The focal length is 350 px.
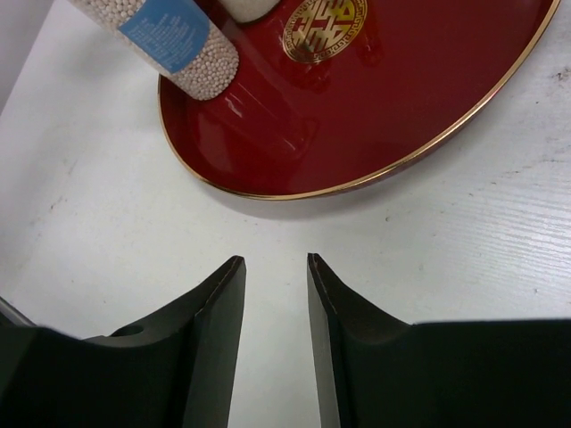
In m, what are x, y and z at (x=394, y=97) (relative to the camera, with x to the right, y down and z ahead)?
(0.068, -0.075, 0.220)

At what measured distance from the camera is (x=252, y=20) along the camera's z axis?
1.018 feet

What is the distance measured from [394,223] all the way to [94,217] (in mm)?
297

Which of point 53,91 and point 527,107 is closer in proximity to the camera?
point 527,107

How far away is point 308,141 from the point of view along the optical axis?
0.24 meters

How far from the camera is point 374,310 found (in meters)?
0.09

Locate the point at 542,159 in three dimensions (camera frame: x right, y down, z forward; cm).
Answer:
(13.0, -3.0, 17.6)

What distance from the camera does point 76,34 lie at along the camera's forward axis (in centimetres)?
50.1

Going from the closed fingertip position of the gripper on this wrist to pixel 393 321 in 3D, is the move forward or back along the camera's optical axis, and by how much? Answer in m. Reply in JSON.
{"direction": "back", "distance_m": 0.071}

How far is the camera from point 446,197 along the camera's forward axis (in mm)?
194

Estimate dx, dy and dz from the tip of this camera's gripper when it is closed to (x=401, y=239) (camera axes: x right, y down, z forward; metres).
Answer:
(0.070, -0.007, 0.051)

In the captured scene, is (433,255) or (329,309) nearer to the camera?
(329,309)

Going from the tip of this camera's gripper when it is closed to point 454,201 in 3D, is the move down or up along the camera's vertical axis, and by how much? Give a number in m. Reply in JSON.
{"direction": "up", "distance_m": 0.028}

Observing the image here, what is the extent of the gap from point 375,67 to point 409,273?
13.8 centimetres

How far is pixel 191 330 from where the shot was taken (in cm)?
7.4

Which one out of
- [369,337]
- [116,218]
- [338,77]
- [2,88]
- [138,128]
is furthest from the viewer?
[2,88]

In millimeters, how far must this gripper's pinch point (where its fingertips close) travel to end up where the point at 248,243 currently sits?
104

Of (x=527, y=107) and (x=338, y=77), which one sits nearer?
(x=527, y=107)

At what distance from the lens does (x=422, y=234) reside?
19.5 cm

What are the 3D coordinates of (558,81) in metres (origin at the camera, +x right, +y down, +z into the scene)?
(0.143, -0.071, 0.183)

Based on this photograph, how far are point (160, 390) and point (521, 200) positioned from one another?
0.19 m

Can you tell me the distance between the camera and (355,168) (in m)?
0.22

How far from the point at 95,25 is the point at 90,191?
0.26 m

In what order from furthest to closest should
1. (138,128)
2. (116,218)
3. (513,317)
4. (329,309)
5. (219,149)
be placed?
(138,128) > (116,218) > (219,149) > (513,317) > (329,309)

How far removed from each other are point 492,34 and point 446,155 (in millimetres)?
76

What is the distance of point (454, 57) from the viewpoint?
208mm

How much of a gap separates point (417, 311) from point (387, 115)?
11.9 cm
